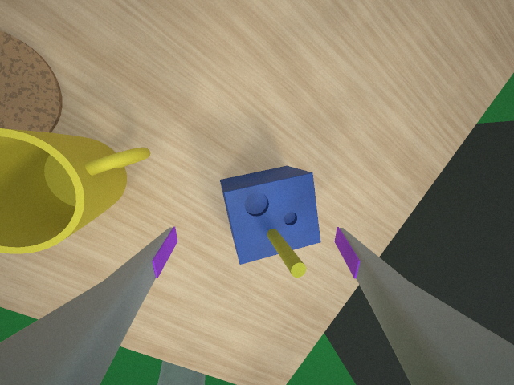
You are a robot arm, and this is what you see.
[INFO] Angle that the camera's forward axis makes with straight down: 17 deg
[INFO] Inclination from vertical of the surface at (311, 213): 90 deg
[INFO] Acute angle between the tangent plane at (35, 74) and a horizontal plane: 0 deg
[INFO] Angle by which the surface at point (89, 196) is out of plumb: 0 deg
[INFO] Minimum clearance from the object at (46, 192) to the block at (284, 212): 7 cm
